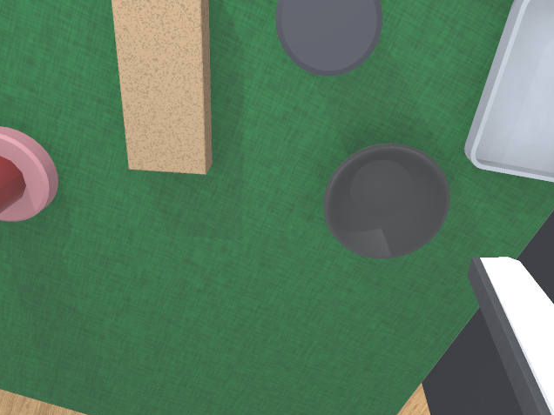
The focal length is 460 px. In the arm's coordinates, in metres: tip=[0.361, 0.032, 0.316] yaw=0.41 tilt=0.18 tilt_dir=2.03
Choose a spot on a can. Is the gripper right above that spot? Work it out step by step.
Can: at (328, 33)
Going straight down, the gripper lands at: (295, 45)
Offset right in the picture ≈ 0.025 m
Offset up in the picture ≈ 0.020 m
Picture right, in the arm's axes = (cos(yaw), sin(yaw)) = (cos(0.41), sin(0.41)) = (0.917, 0.399)
Picture up, in the arm's axes = (-sin(yaw), cos(yaw)) = (-0.399, 0.917)
Move = offset right × picture right + offset up × picture up = 0.025 × (0.917, 0.399) + 0.020 × (-0.399, 0.917) = (0.015, 0.028) m
Goal = tip + move = (0.361, 0.032) + (0.015, 0.028) = (0.376, 0.060) m
Distance to move = √(0.015² + 0.028²) = 0.032 m
Lined up (within 0.02 m)? 0.032 ≥ 0.02, so no
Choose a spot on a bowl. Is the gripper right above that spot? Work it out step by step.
Bowl: at (386, 201)
Going straight down, the gripper lands at: (295, 45)
Offset right in the picture ≈ 0.086 m
Offset up in the picture ≈ -0.148 m
Picture right, in the arm's axes = (cos(yaw), sin(yaw)) = (cos(0.41), sin(0.41)) = (0.917, 0.399)
Picture up, in the arm's axes = (-sin(yaw), cos(yaw)) = (-0.399, 0.917)
Move = offset right × picture right + offset up × picture up = 0.086 × (0.917, 0.399) + (-0.148) × (-0.399, 0.917) = (0.138, -0.101) m
Goal = tip + move = (0.361, 0.032) + (0.138, -0.101) = (0.499, -0.069) m
Distance to move = √(0.138² + (-0.101)²) = 0.171 m
Lined up (within 0.02 m)? 0.171 ≥ 0.02, so no
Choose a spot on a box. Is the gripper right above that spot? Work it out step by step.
Box: at (165, 83)
Going straight down, the gripper lands at: (295, 45)
Offset right in the picture ≈ -0.107 m
Offset up in the picture ≈ -0.026 m
Picture right, in the arm's axes = (cos(yaw), sin(yaw)) = (cos(0.41), sin(0.41)) = (0.917, 0.399)
Picture up, in the arm's axes = (-sin(yaw), cos(yaw)) = (-0.399, 0.917)
Move = offset right × picture right + offset up × picture up = -0.107 × (0.917, 0.399) + (-0.026) × (-0.399, 0.917) = (-0.088, -0.067) m
Goal = tip + move = (0.361, 0.032) + (-0.088, -0.067) = (0.273, -0.035) m
Distance to move = √((-0.088)² + (-0.067)²) = 0.111 m
Lined up (within 0.02 m)? 0.111 ≥ 0.02, so no
